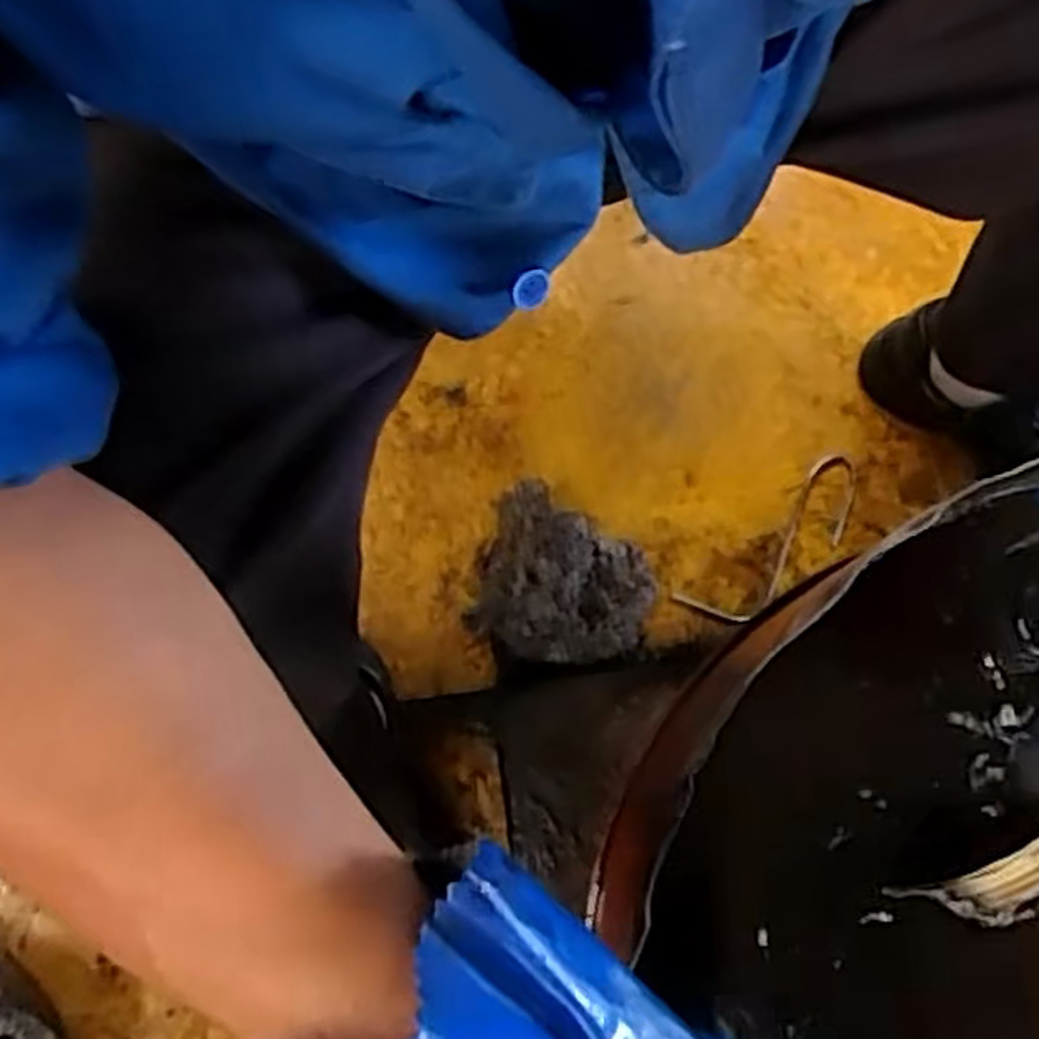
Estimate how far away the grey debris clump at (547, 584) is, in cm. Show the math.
Edges: (473, 581), (656, 581)
Real span: about 15.5 cm
Apparent span = 656 - 473 = 183 px
Focal length: about 990 px
Distance = focal length * real span / apparent span = 990 * 15.5 / 183 = 83.9 cm
